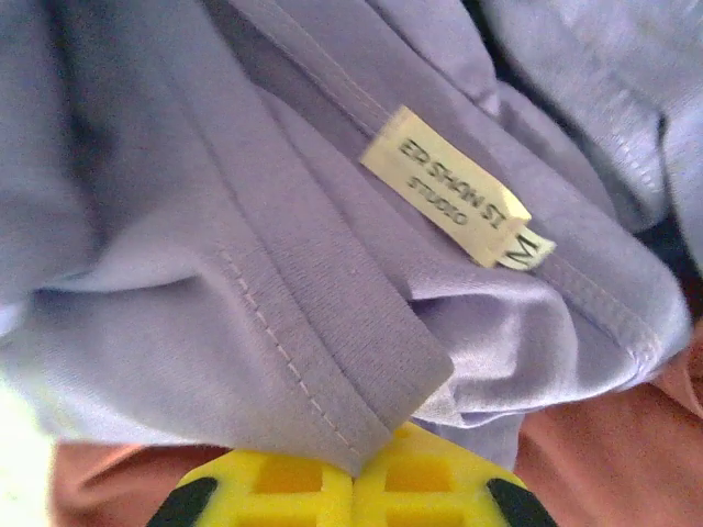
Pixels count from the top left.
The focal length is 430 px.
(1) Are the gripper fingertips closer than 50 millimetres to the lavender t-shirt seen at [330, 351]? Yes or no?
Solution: Yes.
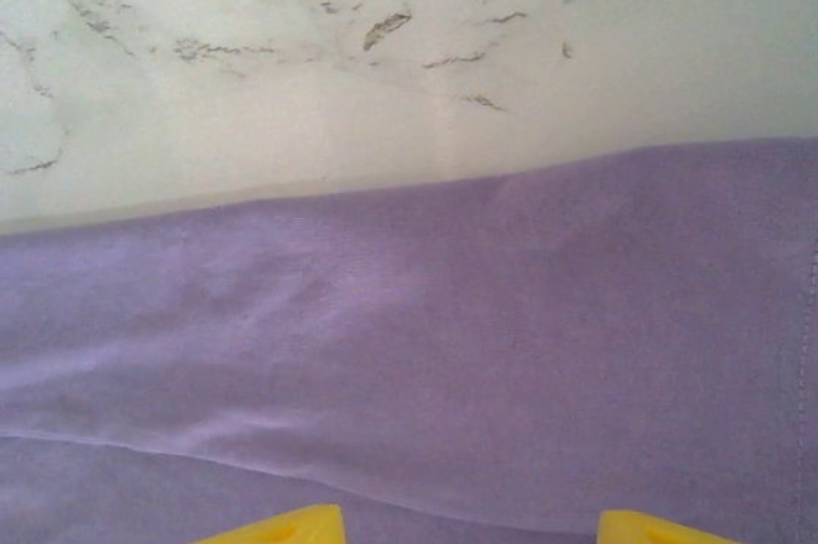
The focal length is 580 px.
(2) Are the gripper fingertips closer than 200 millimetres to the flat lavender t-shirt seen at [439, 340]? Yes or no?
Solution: Yes.
